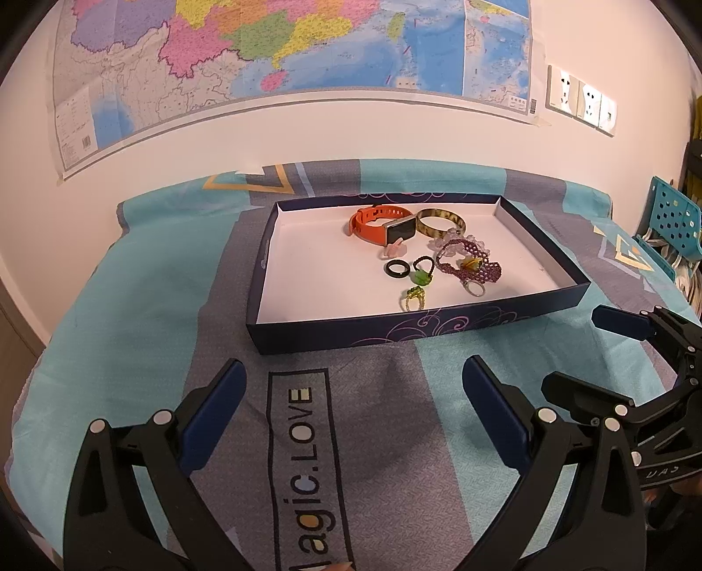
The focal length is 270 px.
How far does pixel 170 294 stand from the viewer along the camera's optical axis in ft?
0.727

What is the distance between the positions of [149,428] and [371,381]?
0.436 feet

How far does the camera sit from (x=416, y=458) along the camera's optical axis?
0.124 metres

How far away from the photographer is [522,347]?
176 millimetres

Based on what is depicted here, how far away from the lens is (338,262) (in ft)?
0.829

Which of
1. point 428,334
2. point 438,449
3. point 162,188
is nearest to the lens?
point 438,449

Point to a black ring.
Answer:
[397,269]

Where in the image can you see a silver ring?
(473, 289)

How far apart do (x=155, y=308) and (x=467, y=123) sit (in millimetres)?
482

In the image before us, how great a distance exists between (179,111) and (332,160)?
0.858 ft

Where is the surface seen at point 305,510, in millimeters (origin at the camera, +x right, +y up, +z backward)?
(-25, -117, -101)

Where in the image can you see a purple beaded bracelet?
(469, 265)

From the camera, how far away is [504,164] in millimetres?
387

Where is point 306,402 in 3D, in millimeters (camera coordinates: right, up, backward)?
(-29, -73, -152)

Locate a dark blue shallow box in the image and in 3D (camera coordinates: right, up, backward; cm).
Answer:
[307,338], at (-3.0, -3.5, -16.9)

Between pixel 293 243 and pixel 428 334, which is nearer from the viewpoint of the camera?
pixel 428 334

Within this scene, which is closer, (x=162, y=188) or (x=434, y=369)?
(x=434, y=369)

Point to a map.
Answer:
[285,52]

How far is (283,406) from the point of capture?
0.149 m

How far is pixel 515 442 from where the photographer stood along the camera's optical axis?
6.1 centimetres

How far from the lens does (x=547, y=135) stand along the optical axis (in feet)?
1.140

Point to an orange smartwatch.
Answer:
[379, 224]

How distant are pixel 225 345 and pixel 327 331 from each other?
0.082m
